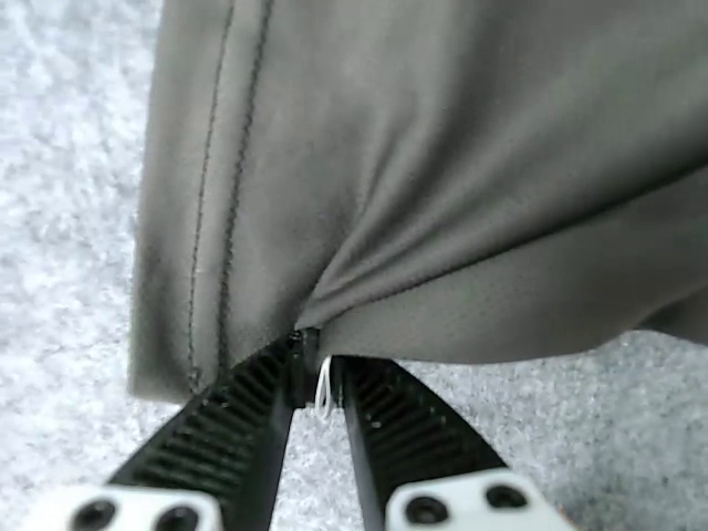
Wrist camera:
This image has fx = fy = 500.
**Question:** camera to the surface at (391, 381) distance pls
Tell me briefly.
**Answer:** The surface at (391, 381) sits about 4.1 in away.

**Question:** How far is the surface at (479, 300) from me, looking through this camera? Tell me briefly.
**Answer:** Somewhere near 4.3 in.

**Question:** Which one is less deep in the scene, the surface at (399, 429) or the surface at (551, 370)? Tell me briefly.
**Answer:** Should be the surface at (399, 429).

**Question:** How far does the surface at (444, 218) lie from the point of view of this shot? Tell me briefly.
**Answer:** 4.1 in or so.

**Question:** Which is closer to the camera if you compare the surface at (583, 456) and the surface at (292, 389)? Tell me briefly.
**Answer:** The surface at (292, 389).

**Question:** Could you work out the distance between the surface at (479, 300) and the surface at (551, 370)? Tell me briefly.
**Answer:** Roughly 1.2 in in a straight line.

